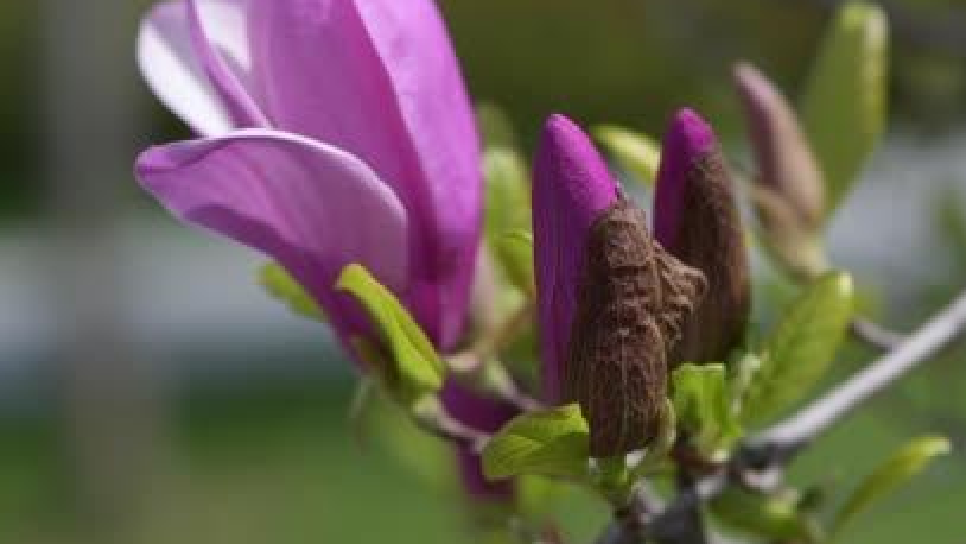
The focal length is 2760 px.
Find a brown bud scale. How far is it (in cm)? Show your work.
Position in the image: (623, 331)
Edge pixels: (615, 454), (630, 203)
Size in the image = sqrt((630 - 615)**2 + (454 - 203)**2) = 251 px
Physical size ~ 3.0 cm
Distance from the camera = focal length * physical size / size in the image = 2760 * 3.0 / 251 = 33.0 cm
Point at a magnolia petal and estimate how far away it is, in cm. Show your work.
Position in the image: (563, 233)
Edge pixels: (549, 400), (573, 122)
Size in the image = sqrt((573 - 549)**2 + (400 - 122)**2) = 279 px
Physical size ~ 3.3 cm
Distance from the camera = focal length * physical size / size in the image = 2760 * 3.3 / 279 = 32.6 cm
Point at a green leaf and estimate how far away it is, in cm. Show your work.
Position in the image: (848, 96)
Edge pixels: (827, 214), (860, 3)
Size in the image = sqrt((860 - 827)**2 + (214 - 3)**2) = 214 px
Physical size ~ 3.2 cm
Distance from the camera = focal length * physical size / size in the image = 2760 * 3.2 / 214 = 41.3 cm
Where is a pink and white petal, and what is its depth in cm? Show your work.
Position in the image: (288, 210)
Edge pixels: (150, 148), (407, 264)
Size in the image = sqrt((407 - 150)**2 + (264 - 148)**2) = 282 px
Physical size ~ 3.5 cm
Distance from the camera = focal length * physical size / size in the image = 2760 * 3.5 / 282 = 34.3 cm
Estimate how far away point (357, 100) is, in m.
0.340
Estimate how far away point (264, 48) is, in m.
0.342
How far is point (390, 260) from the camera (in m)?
0.356
